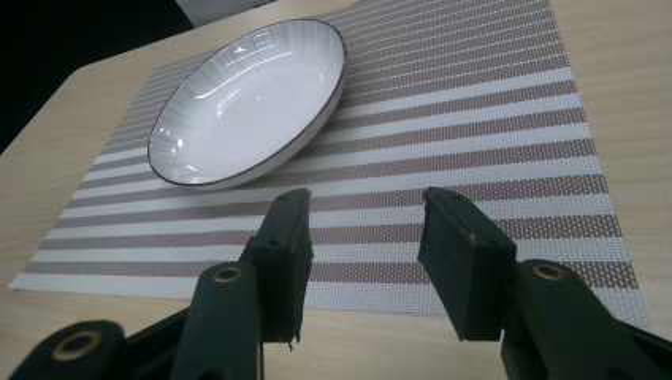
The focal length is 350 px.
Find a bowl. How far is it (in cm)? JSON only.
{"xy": [251, 106], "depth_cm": 31.2}
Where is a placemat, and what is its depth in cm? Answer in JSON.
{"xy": [458, 117], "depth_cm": 22.2}
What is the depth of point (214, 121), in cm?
32.3
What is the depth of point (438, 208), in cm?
8.8
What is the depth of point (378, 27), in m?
0.316
